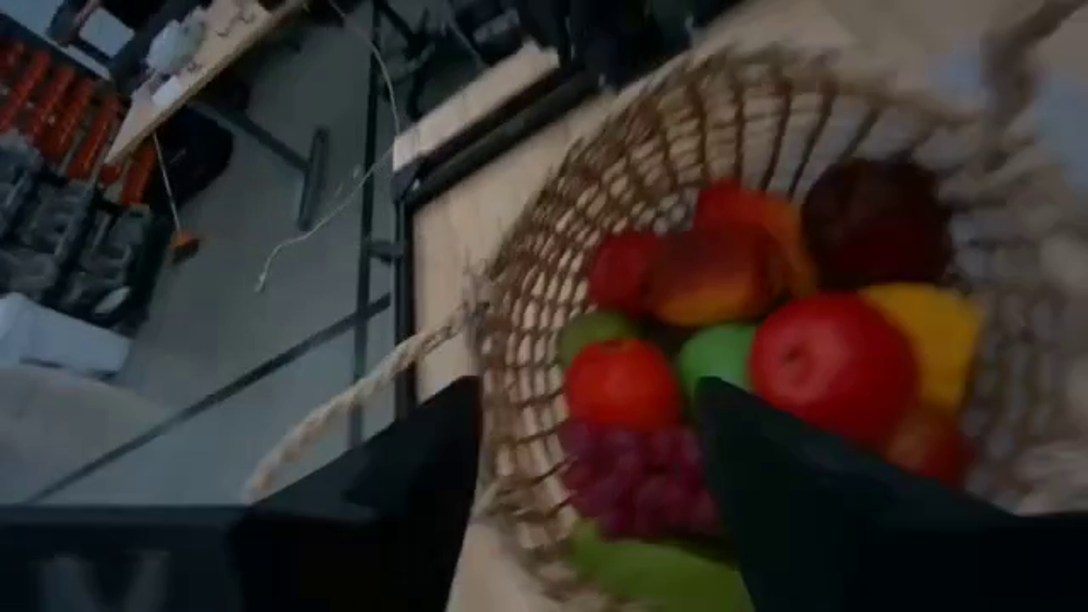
the produce at (621, 390) physical width: 2.7 inches
the fruit at (833, 371) → the produce at (621, 390) length: 4.4 inches
